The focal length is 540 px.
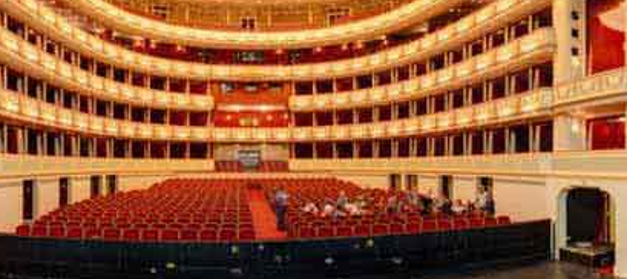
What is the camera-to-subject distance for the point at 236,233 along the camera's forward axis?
11.9 meters

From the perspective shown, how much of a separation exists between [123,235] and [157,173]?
18.1m

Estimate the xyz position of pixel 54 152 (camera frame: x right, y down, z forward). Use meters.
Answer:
(-11.40, 0.58, 22.94)

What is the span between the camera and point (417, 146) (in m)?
28.7

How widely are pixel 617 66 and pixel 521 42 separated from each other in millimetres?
3464

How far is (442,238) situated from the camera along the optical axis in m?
13.2

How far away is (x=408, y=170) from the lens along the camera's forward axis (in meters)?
27.6

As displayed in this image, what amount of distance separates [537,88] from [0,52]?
18035 mm

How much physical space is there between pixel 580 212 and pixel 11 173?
1761 cm

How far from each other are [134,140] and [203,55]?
701 centimetres

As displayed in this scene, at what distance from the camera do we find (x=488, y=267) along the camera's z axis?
13909 mm

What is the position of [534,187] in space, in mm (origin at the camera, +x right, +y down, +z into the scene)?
(6981, 1521, 17879)

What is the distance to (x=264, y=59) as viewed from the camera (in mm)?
34081

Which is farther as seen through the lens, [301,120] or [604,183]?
[301,120]

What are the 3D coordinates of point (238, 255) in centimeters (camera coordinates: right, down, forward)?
(-158, 242, 1129)

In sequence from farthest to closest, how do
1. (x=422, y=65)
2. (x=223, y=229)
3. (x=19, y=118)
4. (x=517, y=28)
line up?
1. (x=422, y=65)
2. (x=517, y=28)
3. (x=19, y=118)
4. (x=223, y=229)

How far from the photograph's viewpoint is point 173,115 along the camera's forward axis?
106 feet

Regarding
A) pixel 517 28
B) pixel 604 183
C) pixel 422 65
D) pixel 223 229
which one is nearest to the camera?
pixel 223 229

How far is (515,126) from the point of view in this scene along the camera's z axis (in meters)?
22.1

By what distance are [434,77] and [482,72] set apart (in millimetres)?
3821

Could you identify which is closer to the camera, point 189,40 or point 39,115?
point 39,115

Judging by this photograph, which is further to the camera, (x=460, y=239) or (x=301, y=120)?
(x=301, y=120)

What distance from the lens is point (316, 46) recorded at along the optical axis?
32486 mm
